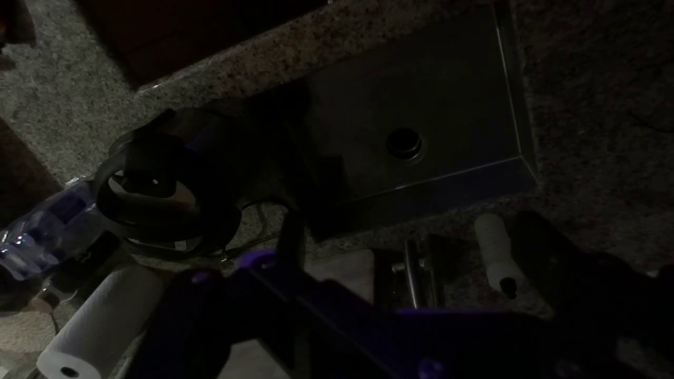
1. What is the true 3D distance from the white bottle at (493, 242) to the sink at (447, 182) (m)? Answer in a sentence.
The white bottle at (493, 242) and the sink at (447, 182) are 0.218 m apart.
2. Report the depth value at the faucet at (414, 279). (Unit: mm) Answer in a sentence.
The distance from the camera to the faucet at (414, 279) is 595 mm.
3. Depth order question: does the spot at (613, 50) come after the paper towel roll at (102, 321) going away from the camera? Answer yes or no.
no
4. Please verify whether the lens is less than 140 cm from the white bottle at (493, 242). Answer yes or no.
yes
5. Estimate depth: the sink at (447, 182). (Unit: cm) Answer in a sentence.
The depth of the sink at (447, 182) is 97.4 cm.
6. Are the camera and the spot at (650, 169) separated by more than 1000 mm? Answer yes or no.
no
